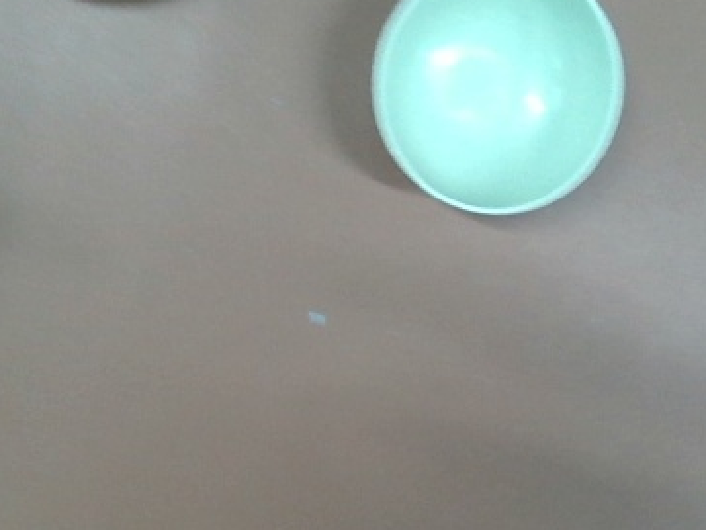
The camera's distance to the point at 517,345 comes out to 49.3 centimeters.
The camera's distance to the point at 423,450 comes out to 49.9 centimeters.
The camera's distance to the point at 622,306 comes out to 49.5 centimeters.
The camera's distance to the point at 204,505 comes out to 49.4 centimeters.
